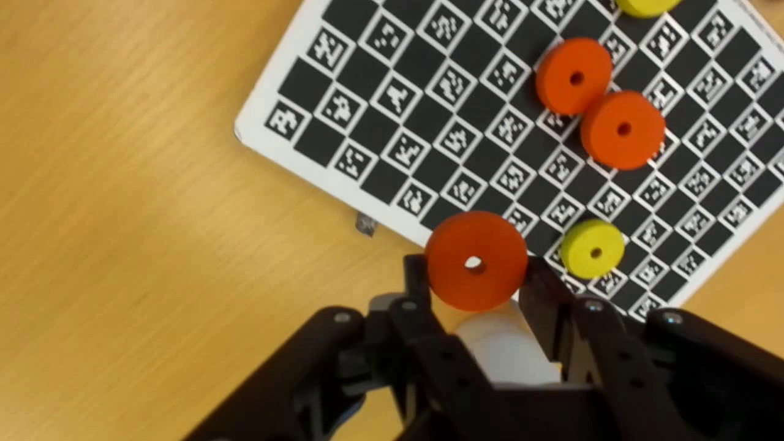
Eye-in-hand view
Which would a tape measure from the camera show a bigger reading for, the round orange block at pixel (474, 248) or the yellow block at pixel (591, 247)?
A) the round orange block
B) the yellow block
B
If the camera faces along -z, as in OpenGL, which would have the smaller z coordinate, the round orange block at pixel (474, 248) or the yellow block at pixel (591, 247)?
A) the yellow block
B) the round orange block
A
